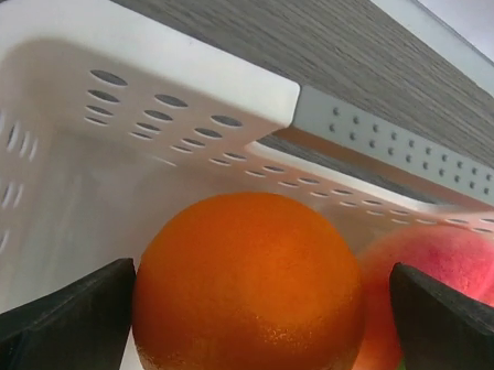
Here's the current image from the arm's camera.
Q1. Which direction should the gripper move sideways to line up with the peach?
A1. Right

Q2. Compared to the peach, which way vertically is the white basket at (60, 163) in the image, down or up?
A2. Up

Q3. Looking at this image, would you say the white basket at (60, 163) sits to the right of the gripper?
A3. No

